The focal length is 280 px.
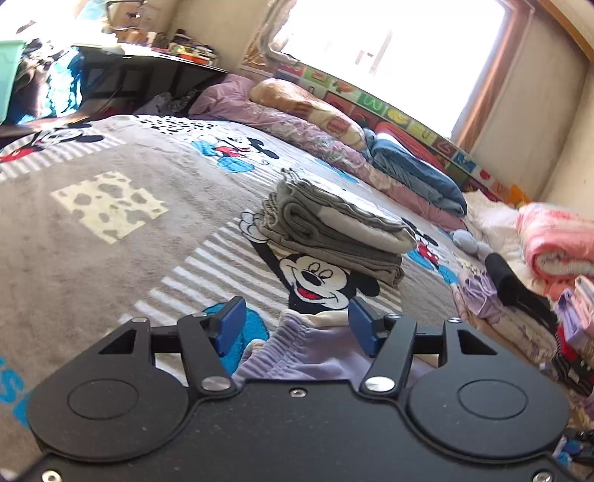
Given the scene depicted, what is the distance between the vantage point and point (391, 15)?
1.26 meters

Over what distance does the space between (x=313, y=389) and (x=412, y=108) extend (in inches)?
73.02

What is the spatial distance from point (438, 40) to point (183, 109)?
1.65m

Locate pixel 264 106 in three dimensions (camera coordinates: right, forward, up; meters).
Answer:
(-0.158, 1.182, 0.618)

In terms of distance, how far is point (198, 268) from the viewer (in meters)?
0.29

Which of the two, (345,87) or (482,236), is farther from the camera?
(345,87)

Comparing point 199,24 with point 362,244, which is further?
point 199,24

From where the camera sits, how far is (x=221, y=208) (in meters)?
0.43

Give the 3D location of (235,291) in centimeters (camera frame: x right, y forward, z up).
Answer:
(-6.8, 28.9, -5.7)

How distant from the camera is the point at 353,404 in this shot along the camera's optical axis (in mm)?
53

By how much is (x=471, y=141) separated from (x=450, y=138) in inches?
6.09

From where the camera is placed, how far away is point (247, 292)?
0.978ft

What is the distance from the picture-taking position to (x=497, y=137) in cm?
138.3

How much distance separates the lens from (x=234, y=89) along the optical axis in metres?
1.23

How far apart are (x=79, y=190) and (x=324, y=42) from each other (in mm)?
1636

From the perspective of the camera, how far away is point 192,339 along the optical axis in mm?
80
